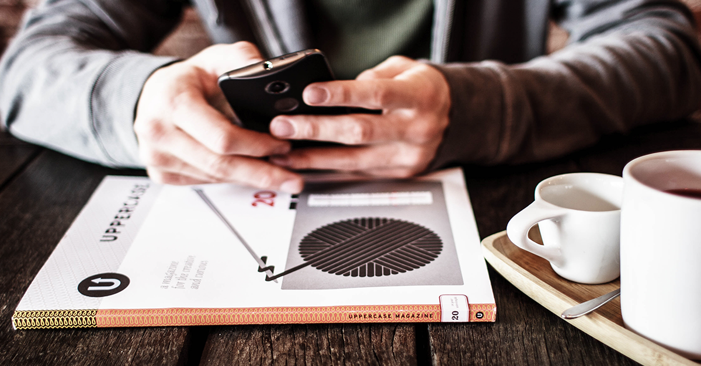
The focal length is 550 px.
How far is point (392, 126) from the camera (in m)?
0.41
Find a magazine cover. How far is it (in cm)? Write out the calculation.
Position in the image: (264, 256)
Endpoints: (43, 267), (478, 246)
Span in the image = sqrt((478 - 43)**2 + (267 - 246)**2) = 436 px
Physical span ~ 26.7 cm
Distance from the camera = focal length * physical span / span in the image = 550 * 26.7 / 436 = 33.7 cm
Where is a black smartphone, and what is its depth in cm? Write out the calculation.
Position in the image: (276, 88)
Endpoints: (227, 100), (332, 74)
Span in the image = sqrt((332 - 227)**2 + (100 - 74)**2) = 108 px
Physical span ~ 7.1 cm
Distance from the camera = focal length * physical span / span in the image = 550 * 7.1 / 108 = 36.2 cm
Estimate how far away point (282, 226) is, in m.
0.38
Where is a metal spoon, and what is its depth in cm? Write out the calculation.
Position in the image: (589, 305)
Endpoints: (562, 317), (620, 292)
Span in the image = sqrt((620 - 562)**2 + (317 - 292)**2) = 63 px
Physical span ~ 3.2 cm
Distance from the camera = focal length * physical span / span in the image = 550 * 3.2 / 63 = 27.9 cm
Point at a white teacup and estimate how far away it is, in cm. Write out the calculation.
Position in the image: (575, 225)
Endpoints: (549, 177), (604, 281)
Span in the image = sqrt((604 - 549)**2 + (281 - 177)**2) = 118 px
Physical span ~ 6.2 cm
Distance from the camera = focal length * physical span / span in the image = 550 * 6.2 / 118 = 28.9 cm
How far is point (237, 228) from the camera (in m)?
0.37
